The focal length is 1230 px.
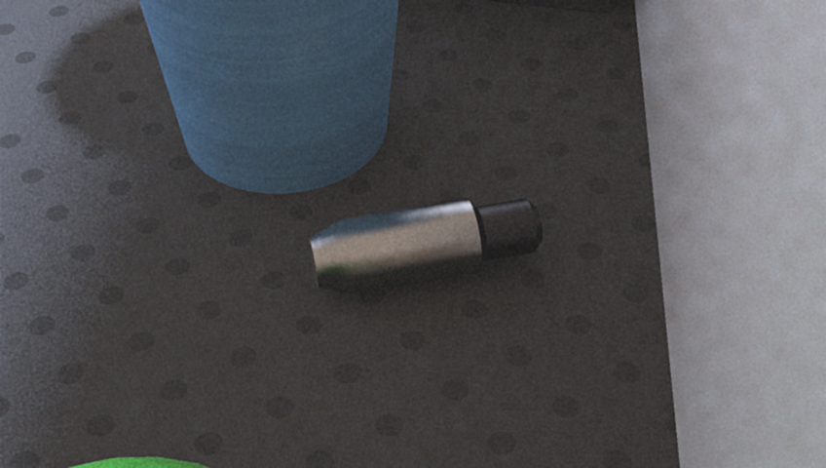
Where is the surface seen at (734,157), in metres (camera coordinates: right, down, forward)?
(0.048, -0.011, 0.183)

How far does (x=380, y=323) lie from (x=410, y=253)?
0.016 m

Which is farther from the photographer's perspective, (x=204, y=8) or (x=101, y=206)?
(x=101, y=206)

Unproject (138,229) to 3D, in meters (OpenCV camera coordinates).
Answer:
(-0.060, -0.001, 0.267)

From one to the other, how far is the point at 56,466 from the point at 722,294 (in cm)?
12.2

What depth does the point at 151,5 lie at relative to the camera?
0.810 feet

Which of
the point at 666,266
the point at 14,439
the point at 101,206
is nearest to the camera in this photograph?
the point at 14,439

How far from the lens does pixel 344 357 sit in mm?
241

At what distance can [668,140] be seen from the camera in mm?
253

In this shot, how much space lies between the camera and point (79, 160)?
0.933 feet

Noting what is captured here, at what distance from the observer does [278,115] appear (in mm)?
257

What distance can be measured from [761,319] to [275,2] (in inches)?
4.58

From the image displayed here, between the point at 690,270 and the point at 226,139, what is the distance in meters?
0.104

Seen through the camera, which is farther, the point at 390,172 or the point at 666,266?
the point at 390,172

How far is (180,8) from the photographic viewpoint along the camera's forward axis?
240 mm

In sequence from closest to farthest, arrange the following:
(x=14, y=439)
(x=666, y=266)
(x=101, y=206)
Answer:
1. (x=14, y=439)
2. (x=666, y=266)
3. (x=101, y=206)

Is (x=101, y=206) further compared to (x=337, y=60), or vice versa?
(x=101, y=206)

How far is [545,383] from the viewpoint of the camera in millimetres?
235

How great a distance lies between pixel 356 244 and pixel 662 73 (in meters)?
0.079

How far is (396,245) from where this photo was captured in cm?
24.3

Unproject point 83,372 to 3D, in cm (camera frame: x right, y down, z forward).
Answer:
(-6.4, 2.7, 23.9)

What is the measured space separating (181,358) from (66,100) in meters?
0.091

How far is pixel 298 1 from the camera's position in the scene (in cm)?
23.5
